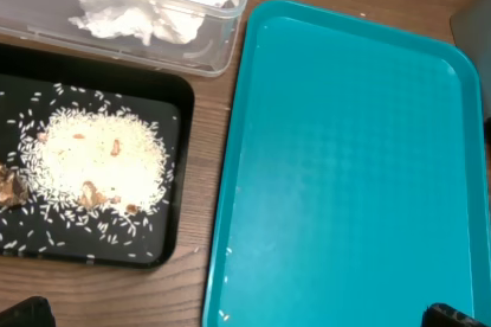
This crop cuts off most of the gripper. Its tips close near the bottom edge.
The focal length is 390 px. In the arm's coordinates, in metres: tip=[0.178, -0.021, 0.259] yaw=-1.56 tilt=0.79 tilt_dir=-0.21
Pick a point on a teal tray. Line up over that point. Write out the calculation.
Teal tray: pixel (351, 244)
Spot straight below the gripper: (171, 308)
Gap right in the picture ~ 0.181 m
Gap up in the picture ~ 0.064 m
Picture right, in the arm's axes = (cos(yaw), sin(yaw)) = (cos(-1.56), sin(-1.56)) = (0.011, -1.000)
Picture up, in the arm's axes = (-sin(yaw), cos(yaw)) = (1.000, 0.011)
Move = gap right * picture right + gap up * picture up = 0.181 * (0.011, -1.000) + 0.064 * (1.000, 0.011) = (0.066, -0.180) m
Target = tip + move = (0.178, -0.021) + (0.066, -0.180) = (0.244, -0.201) m
Distance to move = sqrt(0.066**2 + (-0.180)**2) = 0.192 m
Lined up to begin with (within 0.02 m)? 0.192 >= 0.02, so no
